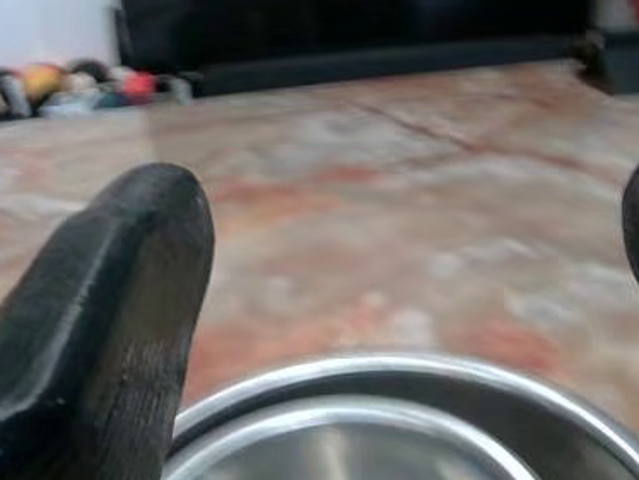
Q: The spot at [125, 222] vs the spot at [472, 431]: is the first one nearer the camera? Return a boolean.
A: true
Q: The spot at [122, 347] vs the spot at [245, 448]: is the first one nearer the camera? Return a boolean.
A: true
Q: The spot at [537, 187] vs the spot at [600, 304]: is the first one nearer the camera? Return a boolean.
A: false
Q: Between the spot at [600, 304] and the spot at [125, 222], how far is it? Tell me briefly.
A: About 13.4 inches apart.
